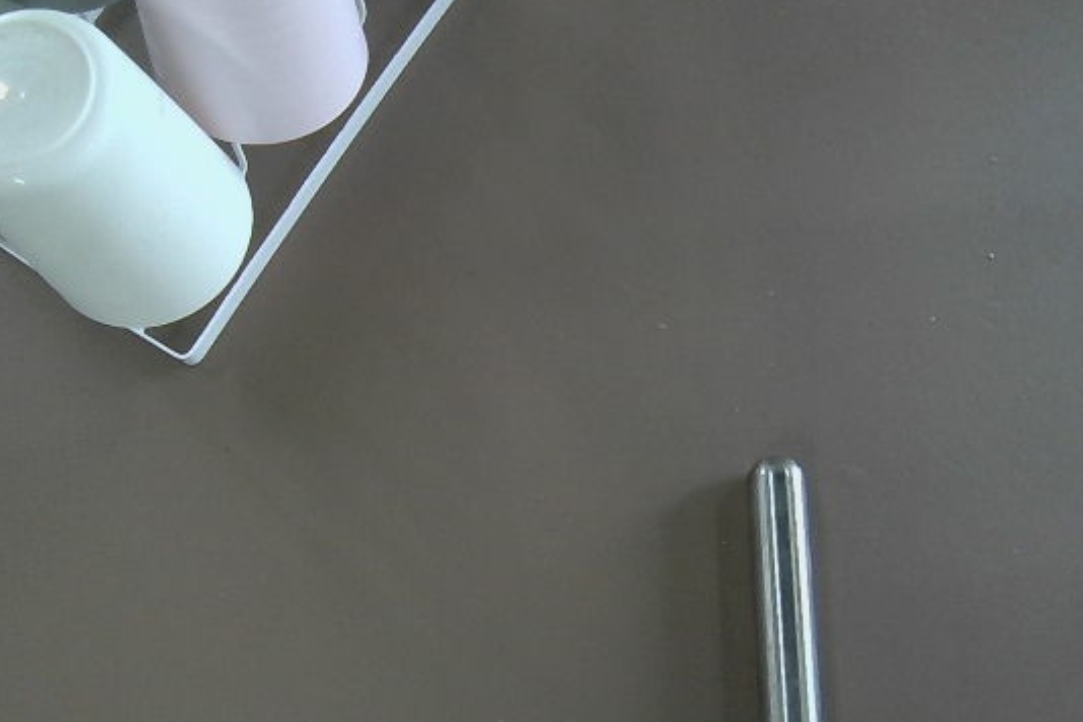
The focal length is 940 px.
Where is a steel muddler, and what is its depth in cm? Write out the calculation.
Location: (793, 674)
Endpoints: (764, 681), (821, 678)
Span in the image = √((821 − 764)² + (681 − 678)²) = 57 px
True span ≈ 2.3 cm
Distance from the camera = focal length × true span ÷ span in the image = 940 × 2.3 ÷ 57 = 37.9 cm
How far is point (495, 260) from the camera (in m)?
0.420
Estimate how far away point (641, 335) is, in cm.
41.9
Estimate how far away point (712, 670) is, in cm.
40.1
